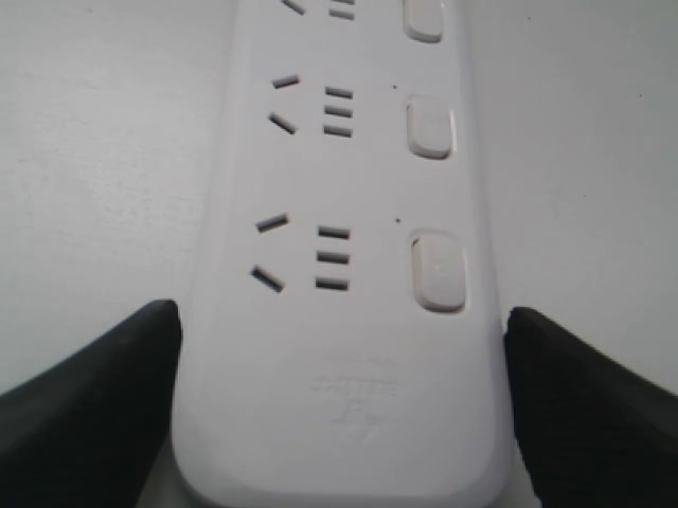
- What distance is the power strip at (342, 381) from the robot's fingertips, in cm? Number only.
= 3.0
